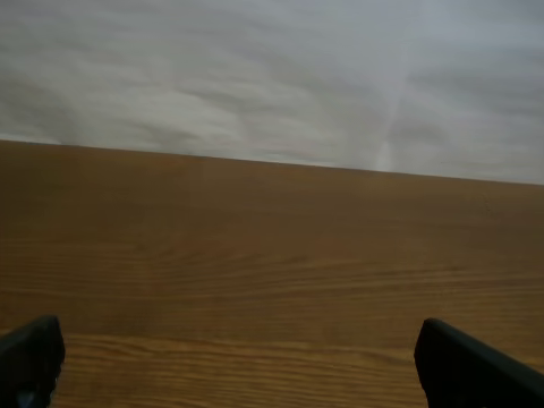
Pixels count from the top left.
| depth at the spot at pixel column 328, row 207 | 535 mm |
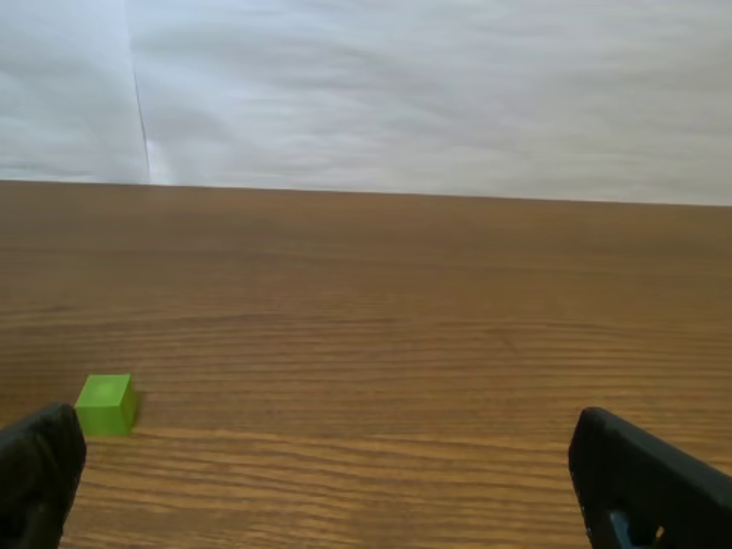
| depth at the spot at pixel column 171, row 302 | 414 mm |
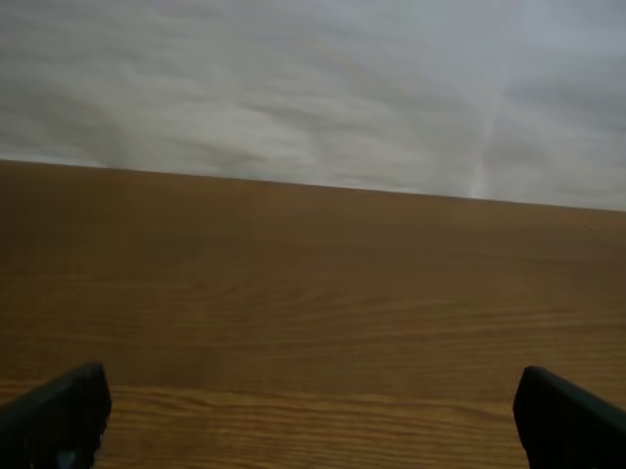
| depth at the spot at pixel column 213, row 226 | 515 mm |
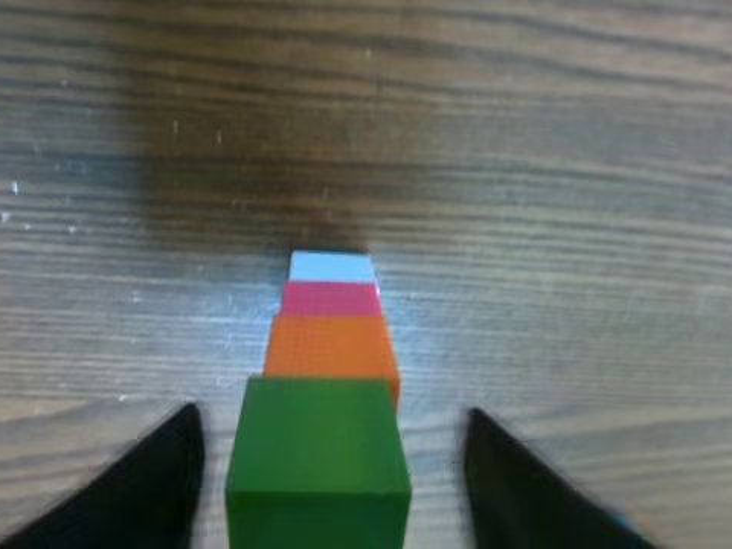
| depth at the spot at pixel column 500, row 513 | 70 mm |
